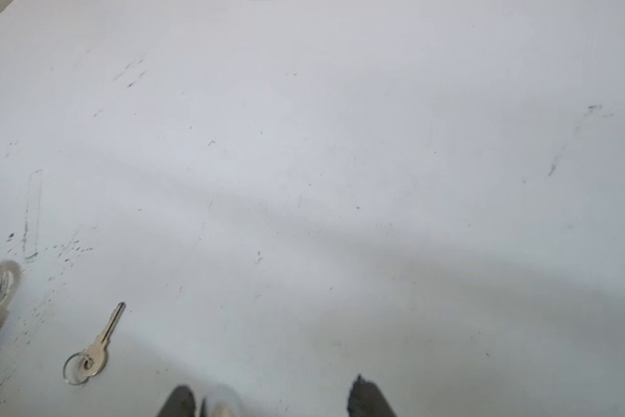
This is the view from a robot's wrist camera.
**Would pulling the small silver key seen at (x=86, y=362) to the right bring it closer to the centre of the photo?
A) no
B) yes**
B

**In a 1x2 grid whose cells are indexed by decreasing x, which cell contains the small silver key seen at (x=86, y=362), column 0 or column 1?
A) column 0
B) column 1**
B

